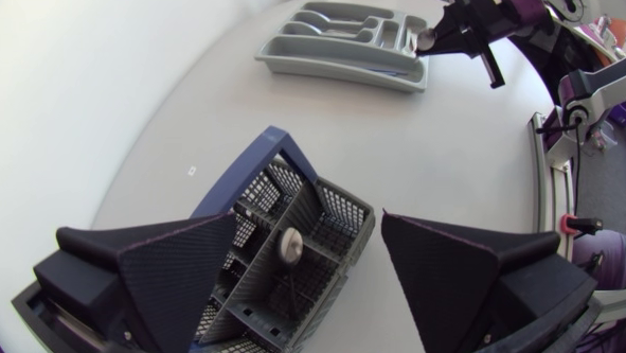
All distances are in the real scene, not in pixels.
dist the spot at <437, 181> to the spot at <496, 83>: 0.170 m
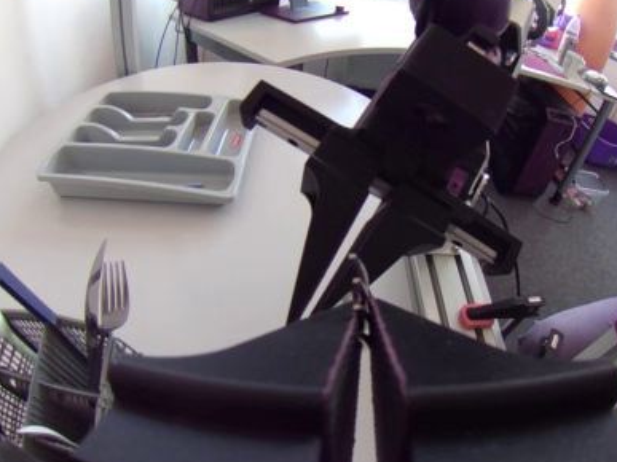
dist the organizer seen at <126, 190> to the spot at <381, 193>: 0.449 m
